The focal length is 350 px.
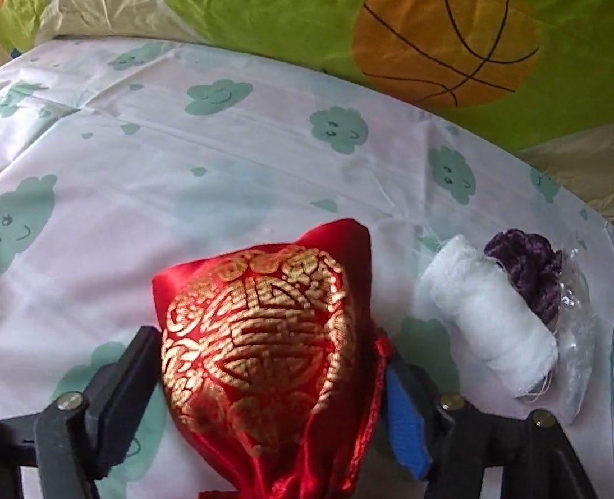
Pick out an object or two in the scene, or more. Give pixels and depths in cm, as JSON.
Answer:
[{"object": "bedsheet", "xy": [47, 176], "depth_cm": 15.1}]

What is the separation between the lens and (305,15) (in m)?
0.228

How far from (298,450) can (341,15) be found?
10.79 inches

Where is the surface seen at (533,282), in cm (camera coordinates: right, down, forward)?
(12.1, 1.7, 15.3)

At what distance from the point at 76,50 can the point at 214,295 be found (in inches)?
14.38

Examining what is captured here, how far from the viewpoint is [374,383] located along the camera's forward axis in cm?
9.6

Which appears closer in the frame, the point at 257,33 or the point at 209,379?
the point at 209,379

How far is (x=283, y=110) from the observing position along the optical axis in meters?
0.241

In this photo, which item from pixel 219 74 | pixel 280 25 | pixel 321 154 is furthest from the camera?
pixel 219 74

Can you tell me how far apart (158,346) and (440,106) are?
0.289 meters

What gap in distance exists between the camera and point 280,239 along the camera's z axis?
0.160 meters

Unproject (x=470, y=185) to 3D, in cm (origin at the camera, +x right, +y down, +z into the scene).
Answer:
(12.5, -4.7, 23.7)

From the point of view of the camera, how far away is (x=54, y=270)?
0.121 metres

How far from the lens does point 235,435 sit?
7.8 centimetres

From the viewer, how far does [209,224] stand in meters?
0.157

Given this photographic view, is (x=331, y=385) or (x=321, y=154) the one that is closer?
(x=331, y=385)

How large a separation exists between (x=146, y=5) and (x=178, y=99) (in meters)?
0.133

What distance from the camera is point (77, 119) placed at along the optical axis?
0.188 meters
